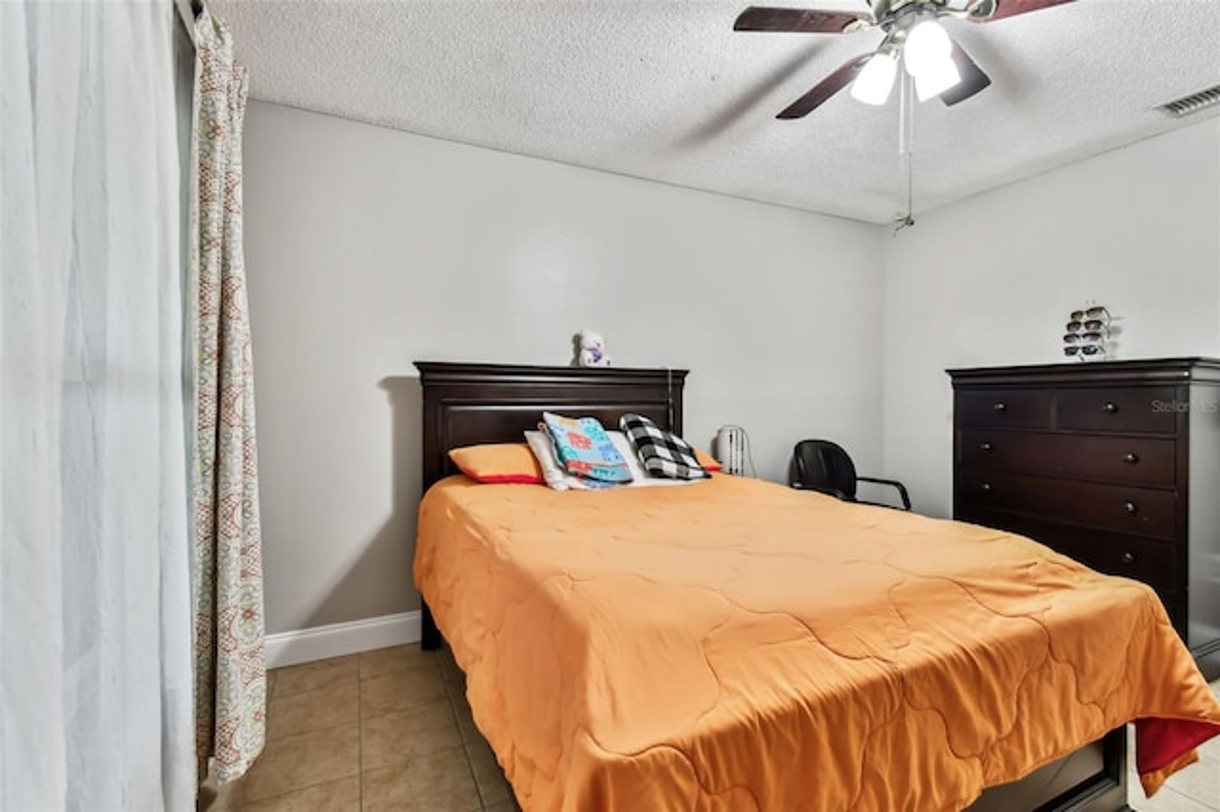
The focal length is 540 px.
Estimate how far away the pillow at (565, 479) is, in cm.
239.1
